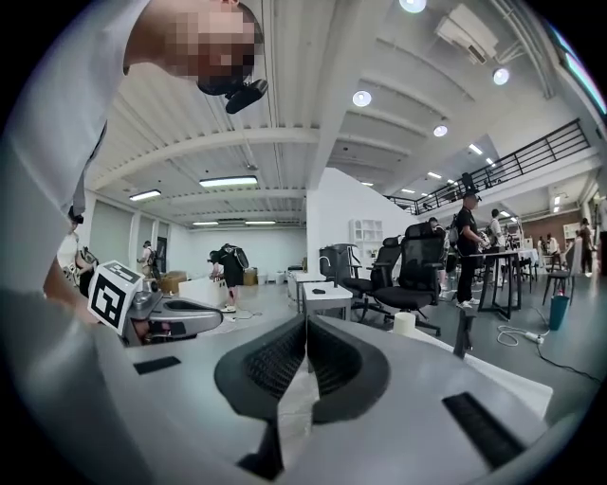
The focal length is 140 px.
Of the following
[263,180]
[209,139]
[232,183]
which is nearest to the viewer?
[209,139]

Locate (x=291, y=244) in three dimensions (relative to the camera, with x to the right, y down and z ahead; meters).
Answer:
(-0.534, 0.083, 6.092)

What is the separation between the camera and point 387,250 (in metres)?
1.979

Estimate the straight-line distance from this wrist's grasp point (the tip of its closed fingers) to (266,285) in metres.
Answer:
6.068

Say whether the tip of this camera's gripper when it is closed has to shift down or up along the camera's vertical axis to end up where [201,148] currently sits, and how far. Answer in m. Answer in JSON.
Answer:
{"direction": "up", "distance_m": 1.524}

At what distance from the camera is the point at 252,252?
589.6 cm

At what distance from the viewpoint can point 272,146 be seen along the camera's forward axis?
6.952 ft

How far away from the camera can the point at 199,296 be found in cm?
267.0

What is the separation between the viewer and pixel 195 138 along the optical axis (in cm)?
163.8

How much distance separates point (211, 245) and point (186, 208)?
6.534 ft

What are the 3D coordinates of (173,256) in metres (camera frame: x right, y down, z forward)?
(-5.673, 0.576, 4.910)

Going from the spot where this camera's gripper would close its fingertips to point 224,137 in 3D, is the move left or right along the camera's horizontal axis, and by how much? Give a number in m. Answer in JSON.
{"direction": "left", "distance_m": 1.173}

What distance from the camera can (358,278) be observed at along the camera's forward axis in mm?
1900

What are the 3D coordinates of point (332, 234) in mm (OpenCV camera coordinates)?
(795, -240, 3968)

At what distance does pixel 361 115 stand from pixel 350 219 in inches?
167.30

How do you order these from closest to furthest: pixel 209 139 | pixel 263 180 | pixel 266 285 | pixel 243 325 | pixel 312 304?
pixel 312 304
pixel 209 139
pixel 243 325
pixel 263 180
pixel 266 285

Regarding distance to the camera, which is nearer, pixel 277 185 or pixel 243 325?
pixel 243 325

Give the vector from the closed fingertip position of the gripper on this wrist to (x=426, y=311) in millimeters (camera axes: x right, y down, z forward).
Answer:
(1278, 659, 1030)

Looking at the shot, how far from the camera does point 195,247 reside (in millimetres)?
5637

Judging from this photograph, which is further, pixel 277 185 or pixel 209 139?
pixel 277 185

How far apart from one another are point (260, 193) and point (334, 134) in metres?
2.540

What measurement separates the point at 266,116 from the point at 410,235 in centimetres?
242.3

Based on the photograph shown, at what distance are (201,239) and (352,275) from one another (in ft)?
21.102

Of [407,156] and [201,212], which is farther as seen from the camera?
[407,156]

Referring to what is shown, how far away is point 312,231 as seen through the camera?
3269mm

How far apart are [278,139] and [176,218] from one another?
19.278 ft

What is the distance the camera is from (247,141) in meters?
1.740
